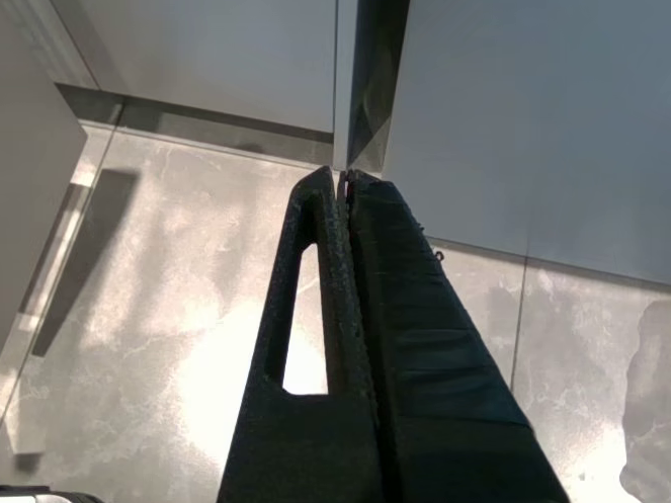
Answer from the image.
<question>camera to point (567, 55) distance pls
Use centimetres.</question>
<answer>46.5 centimeters</answer>
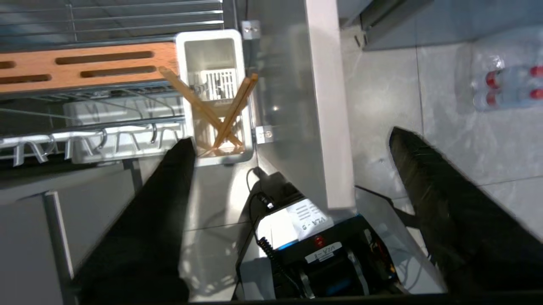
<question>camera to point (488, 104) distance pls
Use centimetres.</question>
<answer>88.5 centimeters</answer>
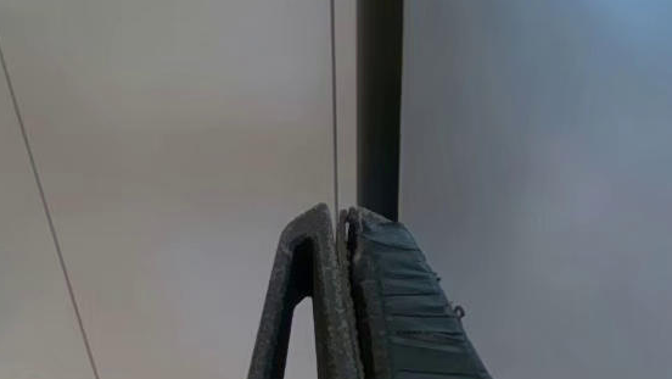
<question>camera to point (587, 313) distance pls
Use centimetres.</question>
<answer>61.7 centimeters</answer>
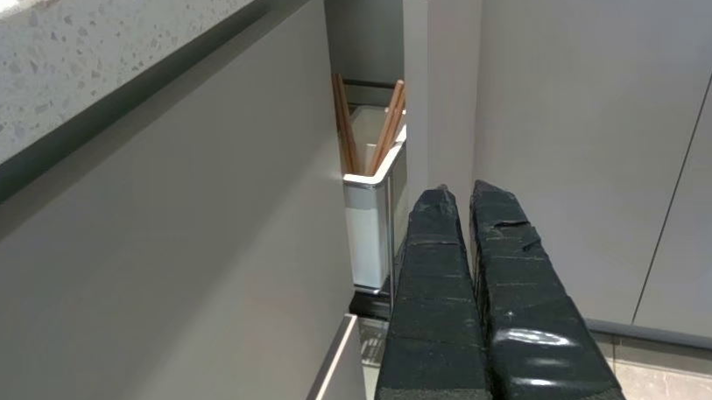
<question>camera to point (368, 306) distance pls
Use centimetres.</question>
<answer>69.1 centimeters</answer>
